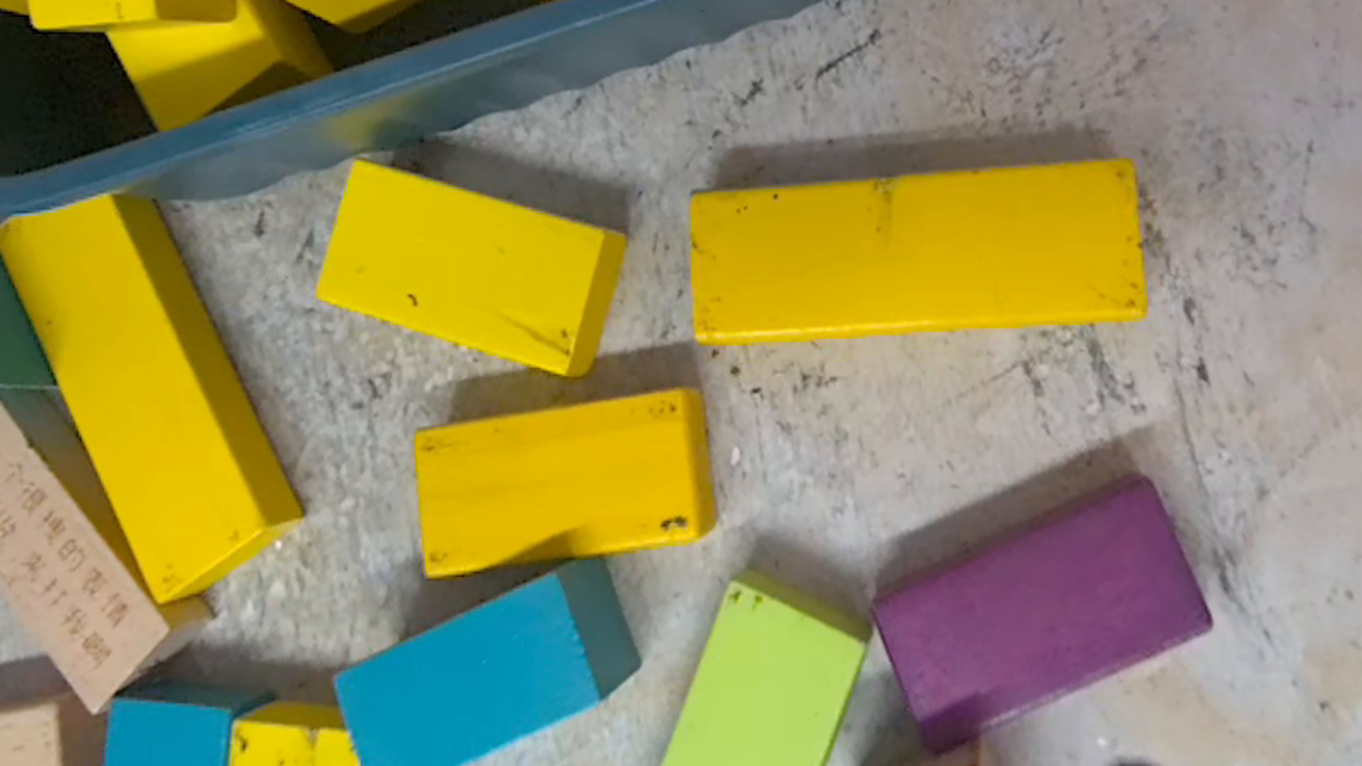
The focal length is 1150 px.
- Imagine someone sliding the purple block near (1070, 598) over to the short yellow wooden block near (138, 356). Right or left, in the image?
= left
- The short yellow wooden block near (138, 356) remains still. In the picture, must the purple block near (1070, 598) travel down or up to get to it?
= up
